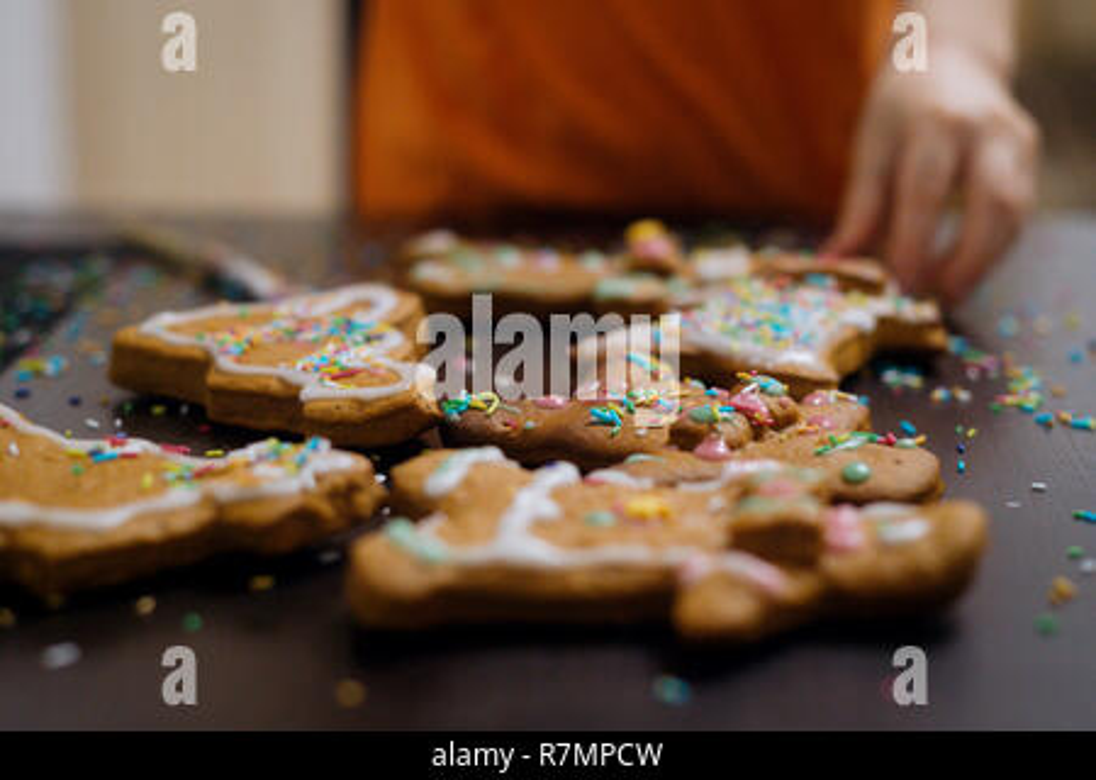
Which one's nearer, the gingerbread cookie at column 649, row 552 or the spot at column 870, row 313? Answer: the gingerbread cookie at column 649, row 552
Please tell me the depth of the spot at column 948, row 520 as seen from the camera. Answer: 33.8 cm
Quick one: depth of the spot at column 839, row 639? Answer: 33.6 cm
